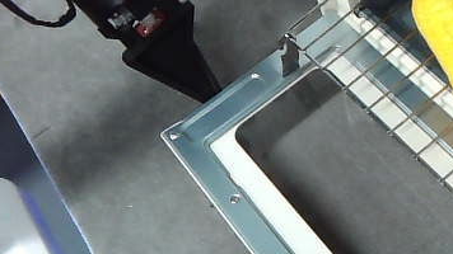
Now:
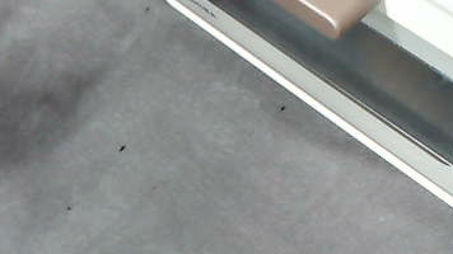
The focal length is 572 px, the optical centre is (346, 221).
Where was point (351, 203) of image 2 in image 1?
out of view
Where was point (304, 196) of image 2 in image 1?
[430, 225]
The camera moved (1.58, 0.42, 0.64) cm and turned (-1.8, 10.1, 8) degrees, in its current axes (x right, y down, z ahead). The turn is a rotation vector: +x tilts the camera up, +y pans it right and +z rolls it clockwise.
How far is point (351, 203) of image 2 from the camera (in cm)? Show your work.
In image 1: out of view, so can't triangulate
Estimated depth ≈ 40.1 cm
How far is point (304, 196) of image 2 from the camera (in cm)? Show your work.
In image 1: (430, 225)
Lens distortion: small
Without the rotation = (430, 225) rotated by (1.8, -10.1, -8) degrees = (327, 202)
Shift in x = 327 − 304 = 23 px
Pixels from centre = 327 − 346 = -19 px
Depth = (focal length × move right − pixels from centre × move ahead) ÷ shift = (572 × 1.58 − (-19) × 0.64) ÷ 23 = (903.76 − (-12.16)) ÷ 23 = 915.92 ÷ 23 = 39.8 cm
